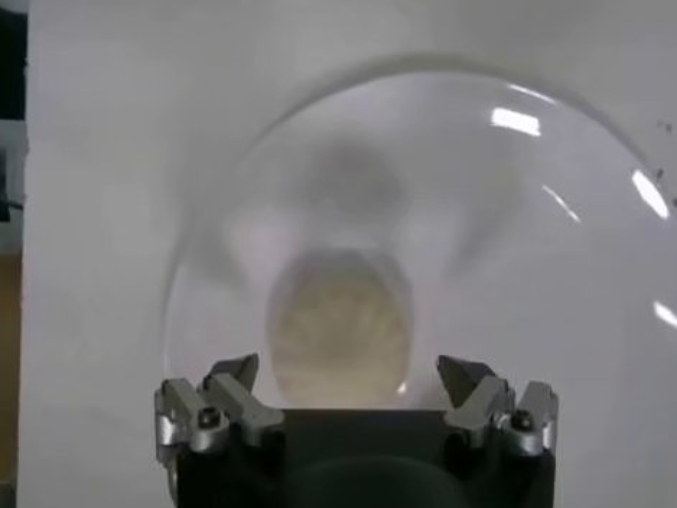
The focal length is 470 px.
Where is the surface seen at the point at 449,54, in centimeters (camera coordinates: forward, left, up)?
(29.6, -6.9, 12.5)

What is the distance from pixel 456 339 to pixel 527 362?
0.155 ft

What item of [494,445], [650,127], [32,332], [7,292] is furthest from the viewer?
[7,292]

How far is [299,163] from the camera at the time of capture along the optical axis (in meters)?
0.270

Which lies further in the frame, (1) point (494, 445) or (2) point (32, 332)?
(2) point (32, 332)

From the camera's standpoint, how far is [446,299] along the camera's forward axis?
291mm

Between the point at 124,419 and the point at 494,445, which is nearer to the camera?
the point at 494,445

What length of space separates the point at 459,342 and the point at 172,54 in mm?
248

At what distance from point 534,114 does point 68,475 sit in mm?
351

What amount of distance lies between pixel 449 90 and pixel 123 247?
0.706 feet

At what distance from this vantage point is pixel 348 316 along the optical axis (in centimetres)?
28.5

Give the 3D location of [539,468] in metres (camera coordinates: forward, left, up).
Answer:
(0.141, -0.059, -0.064)

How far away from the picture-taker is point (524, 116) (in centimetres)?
28.6

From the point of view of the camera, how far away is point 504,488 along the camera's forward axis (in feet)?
0.437

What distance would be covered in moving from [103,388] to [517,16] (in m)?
0.343

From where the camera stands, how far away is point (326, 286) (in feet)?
0.930

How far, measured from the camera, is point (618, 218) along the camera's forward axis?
11.61 inches

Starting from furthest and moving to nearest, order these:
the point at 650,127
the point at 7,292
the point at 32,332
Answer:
the point at 7,292 > the point at 650,127 > the point at 32,332

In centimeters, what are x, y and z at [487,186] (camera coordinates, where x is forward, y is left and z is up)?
(29.1, -9.1, 4.1)

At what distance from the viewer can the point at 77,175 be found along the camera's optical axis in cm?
27.8

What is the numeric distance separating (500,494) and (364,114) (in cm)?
20.6

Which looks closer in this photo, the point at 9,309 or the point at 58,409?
the point at 58,409

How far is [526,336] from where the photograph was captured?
0.969 ft
